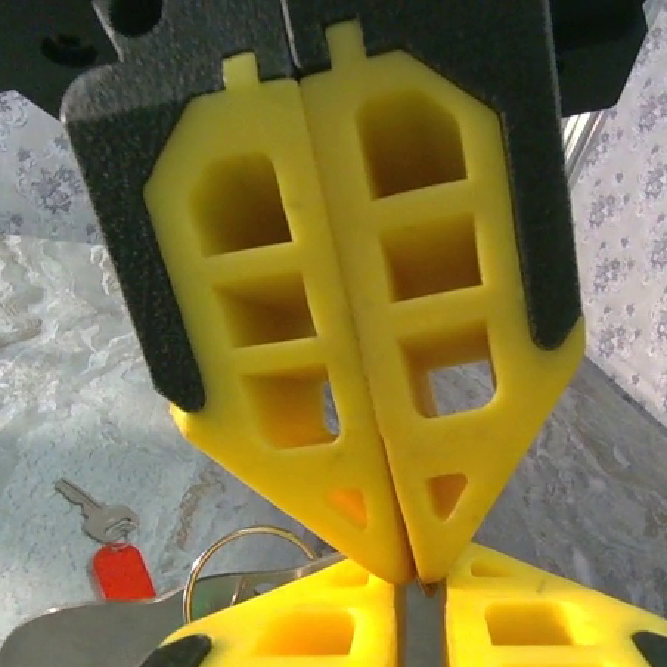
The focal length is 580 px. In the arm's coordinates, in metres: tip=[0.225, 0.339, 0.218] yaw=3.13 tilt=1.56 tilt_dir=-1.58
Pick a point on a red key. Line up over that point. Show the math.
Red key: at (123, 576)
Going straight down, the gripper lands: below the picture
Offset right in the picture ~ -0.087 m
Offset up in the picture ~ 0.136 m
Picture right, in the arm's axes = (cos(yaw), sin(yaw)) = (cos(3.13), sin(3.13)) = (-1.000, 0.012)
Picture up, in the arm's axes = (-sin(yaw), cos(yaw)) = (-0.012, -1.000)
Move = offset right * picture right + offset up * picture up = -0.087 * (-1.000, 0.012) + 0.136 * (-0.012, -1.000) = (0.085, -0.137) m
Target = tip + move = (0.225, 0.339) + (0.085, -0.137) = (0.310, 0.202) m
Length of the move = sqrt(0.085**2 + (-0.137)**2) = 0.161 m
Already lined up (within 0.02 m)? 0.161 >= 0.02, so no
